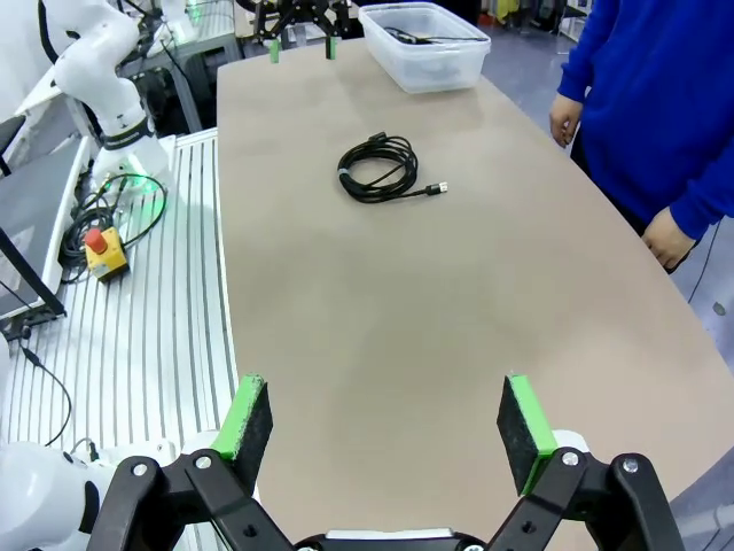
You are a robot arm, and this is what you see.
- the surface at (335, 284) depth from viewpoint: 51cm.
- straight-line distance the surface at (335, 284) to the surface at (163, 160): 68cm.
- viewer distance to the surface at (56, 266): 70cm.
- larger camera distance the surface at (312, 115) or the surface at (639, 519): The surface at (312, 115).
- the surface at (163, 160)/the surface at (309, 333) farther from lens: The surface at (163, 160).
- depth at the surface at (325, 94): 80cm.
